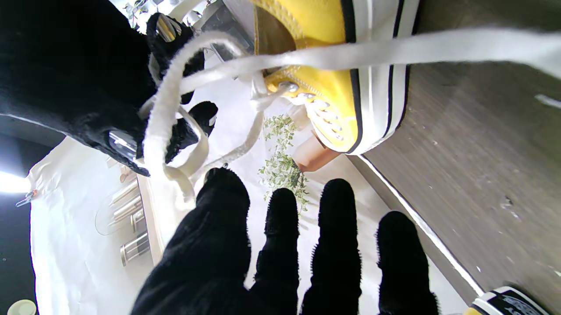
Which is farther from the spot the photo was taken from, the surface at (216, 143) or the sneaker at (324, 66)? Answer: the surface at (216, 143)
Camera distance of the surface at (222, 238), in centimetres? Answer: 6.5 cm
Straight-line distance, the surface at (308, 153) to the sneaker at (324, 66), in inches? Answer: 18.1 in
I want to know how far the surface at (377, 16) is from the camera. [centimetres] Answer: 8.5 cm
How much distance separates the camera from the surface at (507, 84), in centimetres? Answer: 8.0 cm
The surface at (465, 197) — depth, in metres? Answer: 0.158 m
